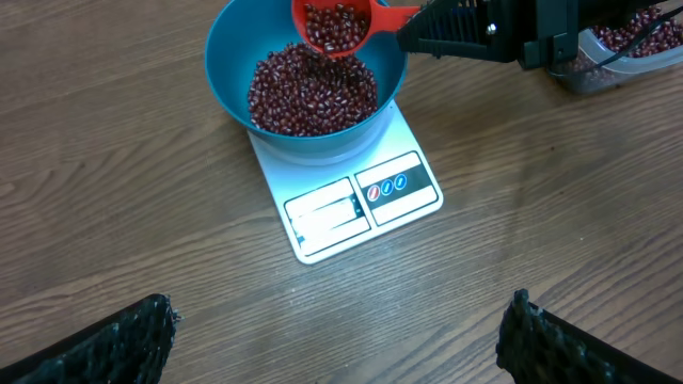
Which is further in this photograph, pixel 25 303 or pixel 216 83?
pixel 25 303

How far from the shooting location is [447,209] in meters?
0.348

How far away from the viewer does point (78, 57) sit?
40.1 centimetres

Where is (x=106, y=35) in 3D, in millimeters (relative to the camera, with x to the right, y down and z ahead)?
(-283, -189, 412)

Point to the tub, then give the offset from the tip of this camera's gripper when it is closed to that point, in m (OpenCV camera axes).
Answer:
(630, 48), offset (0.295, -0.181, 0.256)

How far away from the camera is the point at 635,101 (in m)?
0.393

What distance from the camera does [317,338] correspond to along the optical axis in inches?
12.10

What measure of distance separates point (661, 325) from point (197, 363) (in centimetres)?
41.9

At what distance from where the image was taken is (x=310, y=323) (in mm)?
311

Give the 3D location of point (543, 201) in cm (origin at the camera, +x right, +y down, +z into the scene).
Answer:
(20.6, 0.8, 35.3)

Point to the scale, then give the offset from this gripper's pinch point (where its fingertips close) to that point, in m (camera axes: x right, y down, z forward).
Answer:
(352, 208), offset (0.011, -0.019, 0.233)

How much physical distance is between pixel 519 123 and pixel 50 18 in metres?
0.568

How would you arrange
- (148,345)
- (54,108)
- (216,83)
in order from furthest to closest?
(54,108)
(216,83)
(148,345)

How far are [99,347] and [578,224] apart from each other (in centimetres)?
39.9

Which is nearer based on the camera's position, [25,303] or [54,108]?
[25,303]

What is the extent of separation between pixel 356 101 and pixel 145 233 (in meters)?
0.240

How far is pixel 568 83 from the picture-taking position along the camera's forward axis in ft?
1.258

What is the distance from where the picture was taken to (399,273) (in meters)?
0.327

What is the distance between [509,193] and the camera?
0.355 meters
